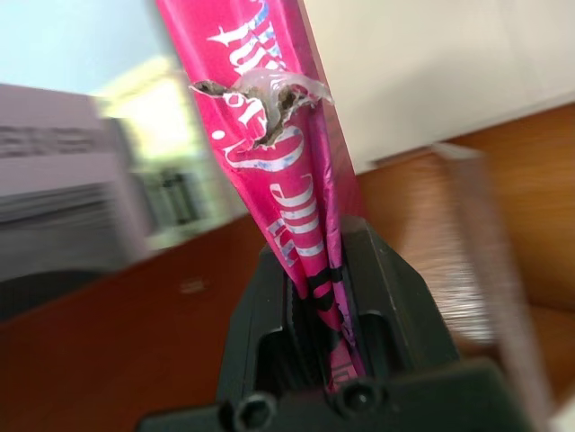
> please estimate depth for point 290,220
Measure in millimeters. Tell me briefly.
In camera coordinates, point 290,220 has a depth of 63 mm.
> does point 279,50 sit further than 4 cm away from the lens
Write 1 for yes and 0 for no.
1
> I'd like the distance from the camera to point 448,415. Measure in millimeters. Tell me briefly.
From where the picture was taken, point 448,415 is about 45 mm away.
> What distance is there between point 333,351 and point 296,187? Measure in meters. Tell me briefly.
The estimated distance from point 296,187 to point 333,351 is 0.037 m.
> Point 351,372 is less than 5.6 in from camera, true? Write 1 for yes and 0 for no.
1
